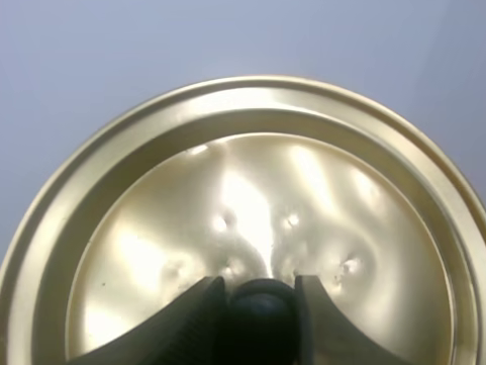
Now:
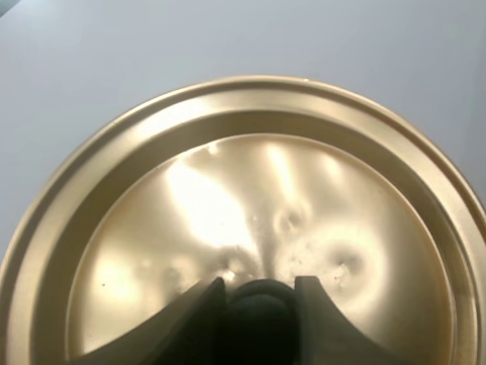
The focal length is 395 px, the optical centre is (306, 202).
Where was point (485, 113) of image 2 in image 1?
[448, 53]
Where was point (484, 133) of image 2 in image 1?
[441, 78]
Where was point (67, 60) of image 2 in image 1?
out of view
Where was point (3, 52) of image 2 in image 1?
out of view
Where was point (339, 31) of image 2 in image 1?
out of view
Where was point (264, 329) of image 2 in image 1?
moved
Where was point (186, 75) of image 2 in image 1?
out of view
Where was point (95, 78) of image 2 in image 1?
out of view
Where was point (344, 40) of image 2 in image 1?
out of view
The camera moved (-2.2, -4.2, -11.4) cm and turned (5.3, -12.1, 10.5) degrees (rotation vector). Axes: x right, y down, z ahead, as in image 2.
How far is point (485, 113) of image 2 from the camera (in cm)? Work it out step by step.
In image 1: (448, 53)
Lens distortion: small
Corrected for the turn = (448, 53) rotated by (-5.3, 12.1, -10.5) degrees = (514, 49)
Shift in y = 49 − 113 = -64 px
Pixels from centre = 49 − 202 = -153 px
Depth = (focal length × move down − pixels from centre × move ahead) / shift = (395 × (-4.2) − (-153) × (-11.4)) / (-64) = (-1659 − 1744.2) / (-64) = -3403.2 / (-64) = 53.2 cm
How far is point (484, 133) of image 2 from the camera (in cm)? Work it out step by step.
In image 1: (441, 78)
Lens distortion: small
Corrected for the turn = (441, 78) rotated by (-5.3, 12.1, -10.5) degrees = (512, 76)
Shift in y = 76 − 133 = -57 px
Pixels from centre = 76 − 202 = -126 px
Depth = (focal length × move down − pixels from centre × move ahead) / shift = (395 × (-4.2) − (-126) × (-11.4)) / (-57) = (-1659 − 1436.4) / (-57) = -3095.4 / (-57) = 54.3 cm
